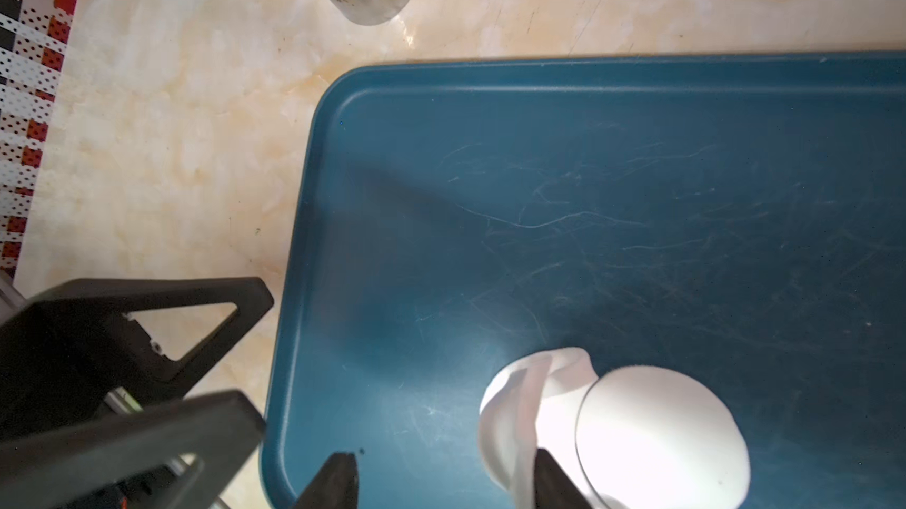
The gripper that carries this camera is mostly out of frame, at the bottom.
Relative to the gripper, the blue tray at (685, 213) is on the right.
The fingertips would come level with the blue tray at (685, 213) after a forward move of 0.088 metres.
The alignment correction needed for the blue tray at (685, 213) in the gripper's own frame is 0.108 metres to the right and 0.042 metres up.
